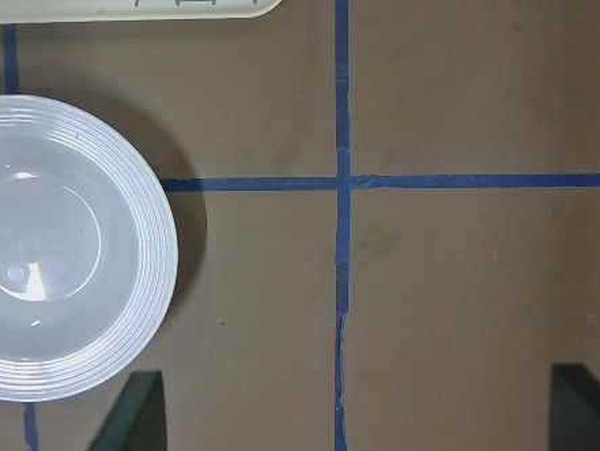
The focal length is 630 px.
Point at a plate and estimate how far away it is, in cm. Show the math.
Location: (23, 235)
Endpoints: (22, 96), (22, 399)
Size in the image = 399 - 96 = 303 px
Actual size ~ 22.4 cm
Depth = focal length * actual size / size in the image = 630 * 22.4 / 303 = 46.6 cm
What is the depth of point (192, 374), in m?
0.50
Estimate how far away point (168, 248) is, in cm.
45.6
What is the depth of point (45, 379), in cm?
46.8
